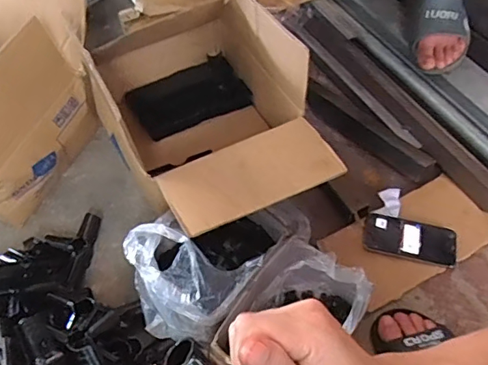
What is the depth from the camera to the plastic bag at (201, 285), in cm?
73.1
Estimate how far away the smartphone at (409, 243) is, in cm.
81.3
